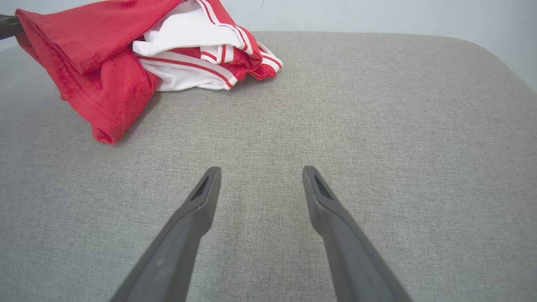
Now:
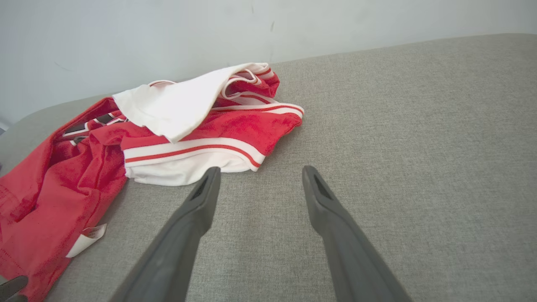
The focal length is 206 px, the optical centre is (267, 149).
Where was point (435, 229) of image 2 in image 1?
[349, 129]
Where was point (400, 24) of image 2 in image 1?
[367, 22]
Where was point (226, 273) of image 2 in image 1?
[198, 144]
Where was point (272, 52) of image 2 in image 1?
[259, 28]
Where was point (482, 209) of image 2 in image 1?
[383, 122]
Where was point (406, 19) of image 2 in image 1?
[372, 17]
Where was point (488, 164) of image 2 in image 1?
[395, 100]
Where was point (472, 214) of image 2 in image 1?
[375, 124]
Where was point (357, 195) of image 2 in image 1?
[301, 107]
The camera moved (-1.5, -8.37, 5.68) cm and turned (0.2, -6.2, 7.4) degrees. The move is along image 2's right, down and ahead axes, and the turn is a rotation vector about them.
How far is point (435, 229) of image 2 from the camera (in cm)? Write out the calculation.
Same point in image 1: (349, 129)
Lens distortion: small
Without the rotation = (349, 129) rotated by (-0.2, 6.2, -7.4) degrees = (373, 116)
Shift in y = 116 - 229 = -113 px
Pixels from centre = 116 - 149 = -33 px
Depth = (focal length · move down - pixels from centre · move ahead) / shift = (206 · (-8.37) - (-33) · 5.68) / (-113) = (-1724.22 - (-187.44)) / (-113) = -1536.78 / (-113) = 13.6 cm
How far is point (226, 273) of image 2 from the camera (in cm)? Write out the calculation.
Same point in image 1: (198, 144)
Lens distortion: small
Without the rotation = (198, 144) rotated by (-0.2, 6.2, -7.4) degrees = (222, 152)
Shift in y = 152 - 273 = -121 px
Pixels from centre = 152 - 149 = 3 px
Depth = (focal length · move down - pixels from centre · move ahead) / shift = (206 · (-8.37) - 3 · 5.68) / (-121) = (-1724.22 - 17.04) / (-121) = -1741.26 / (-121) = 14.4 cm
